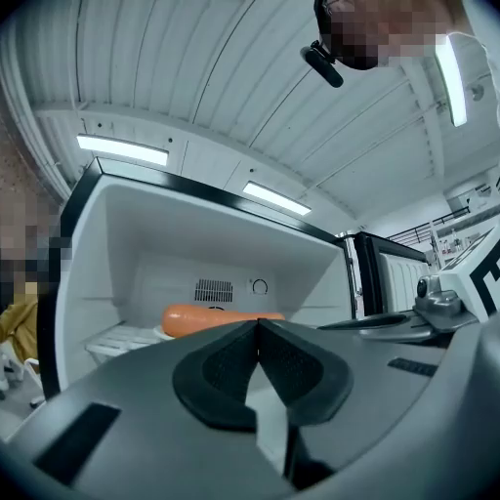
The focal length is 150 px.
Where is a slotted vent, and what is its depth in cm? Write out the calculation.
Location: (209, 290)
Opposite edges: (196, 290), (232, 291)
Size in the image = sqrt((232 - 196)**2 + (291 - 290)**2) = 36 px
True size ~ 8.2 cm
Distance from the camera = focal length * true size / size in the image = 150 * 8.2 / 36 = 34.2 cm
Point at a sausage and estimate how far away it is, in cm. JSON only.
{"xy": [183, 320], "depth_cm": 15.2}
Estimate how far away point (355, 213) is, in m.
2.960
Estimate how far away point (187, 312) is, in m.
0.161
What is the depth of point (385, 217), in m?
2.965
